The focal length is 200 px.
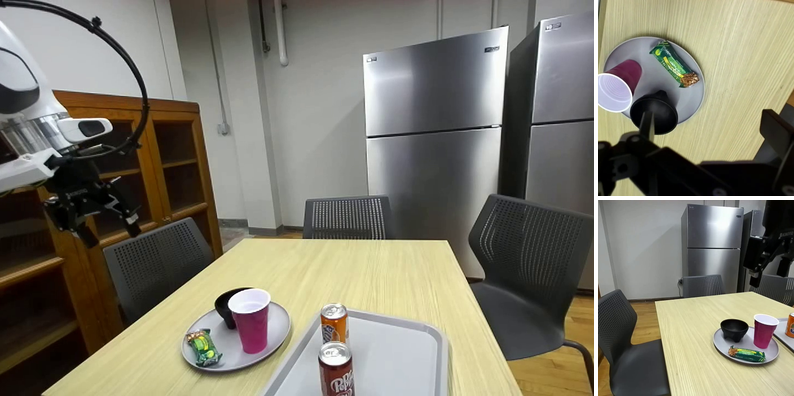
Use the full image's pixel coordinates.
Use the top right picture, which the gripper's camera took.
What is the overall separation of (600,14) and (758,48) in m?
0.35

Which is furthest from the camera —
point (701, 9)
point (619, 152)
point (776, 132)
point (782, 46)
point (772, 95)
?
point (772, 95)

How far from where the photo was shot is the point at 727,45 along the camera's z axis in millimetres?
449

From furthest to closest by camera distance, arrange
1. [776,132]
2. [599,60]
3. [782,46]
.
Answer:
[599,60] → [782,46] → [776,132]

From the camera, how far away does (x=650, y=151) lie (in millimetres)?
99

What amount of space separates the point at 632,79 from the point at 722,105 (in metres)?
0.25

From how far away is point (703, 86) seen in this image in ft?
1.62

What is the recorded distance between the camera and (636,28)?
43.3cm

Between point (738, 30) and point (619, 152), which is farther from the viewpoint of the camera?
point (738, 30)

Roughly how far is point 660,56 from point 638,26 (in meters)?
0.09

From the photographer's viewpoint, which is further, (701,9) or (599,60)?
(599,60)

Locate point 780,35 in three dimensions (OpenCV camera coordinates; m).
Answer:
(0.171, -0.129, 0.434)

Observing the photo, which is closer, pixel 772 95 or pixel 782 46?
pixel 782 46

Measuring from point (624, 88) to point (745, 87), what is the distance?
293mm

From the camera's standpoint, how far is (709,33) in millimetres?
436

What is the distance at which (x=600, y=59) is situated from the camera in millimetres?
478

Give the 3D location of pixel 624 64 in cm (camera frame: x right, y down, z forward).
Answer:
(-16.2, -7.6, 43.6)

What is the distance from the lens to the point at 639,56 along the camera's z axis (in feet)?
1.53

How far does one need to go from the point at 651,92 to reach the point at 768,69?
28.9cm

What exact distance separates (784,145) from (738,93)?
1.270 ft

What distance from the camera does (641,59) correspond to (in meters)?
0.47

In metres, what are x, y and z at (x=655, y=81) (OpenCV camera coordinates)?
(-0.104, -0.042, 0.503)

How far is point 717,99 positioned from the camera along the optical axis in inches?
20.80
